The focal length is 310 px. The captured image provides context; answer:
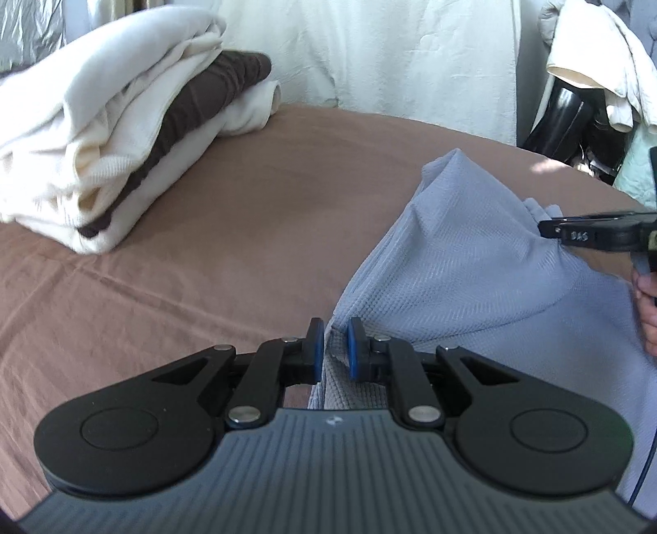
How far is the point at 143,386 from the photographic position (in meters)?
0.07

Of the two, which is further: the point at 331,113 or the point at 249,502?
the point at 331,113

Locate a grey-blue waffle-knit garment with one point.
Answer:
[472, 267]

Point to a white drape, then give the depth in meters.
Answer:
(390,54), 0.560 meters

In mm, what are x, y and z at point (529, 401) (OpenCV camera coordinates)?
(48, 35, 58)

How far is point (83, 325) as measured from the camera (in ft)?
0.50

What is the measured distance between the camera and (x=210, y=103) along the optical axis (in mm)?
265

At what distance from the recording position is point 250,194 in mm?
268

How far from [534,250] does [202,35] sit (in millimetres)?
372

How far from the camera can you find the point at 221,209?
24.8 centimetres

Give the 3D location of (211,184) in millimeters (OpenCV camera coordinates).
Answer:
(-118, -72, 275)

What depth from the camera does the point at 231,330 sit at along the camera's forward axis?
0.555 ft

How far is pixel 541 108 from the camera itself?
0.71 m

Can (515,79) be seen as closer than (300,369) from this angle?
No

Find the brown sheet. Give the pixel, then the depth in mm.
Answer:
(205, 230), 228 mm

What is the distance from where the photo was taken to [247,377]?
0.08 meters

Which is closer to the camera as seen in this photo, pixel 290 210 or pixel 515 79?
pixel 290 210

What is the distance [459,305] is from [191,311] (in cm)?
16.5

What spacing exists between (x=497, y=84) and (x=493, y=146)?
299mm

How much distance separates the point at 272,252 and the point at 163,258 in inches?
3.29
